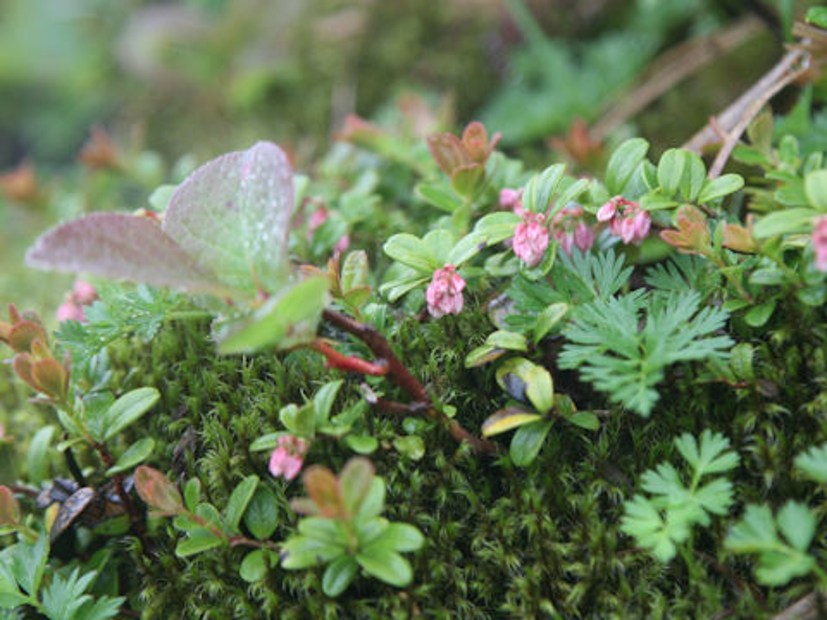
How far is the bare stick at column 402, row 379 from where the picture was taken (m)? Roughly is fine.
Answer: 0.14 m
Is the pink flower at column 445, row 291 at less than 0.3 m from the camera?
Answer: yep
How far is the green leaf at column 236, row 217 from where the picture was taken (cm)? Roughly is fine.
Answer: 13 cm
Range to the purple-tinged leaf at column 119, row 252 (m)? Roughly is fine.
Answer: 0.13 m
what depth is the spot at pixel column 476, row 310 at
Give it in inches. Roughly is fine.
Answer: 6 in
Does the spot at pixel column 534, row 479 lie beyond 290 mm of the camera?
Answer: nope
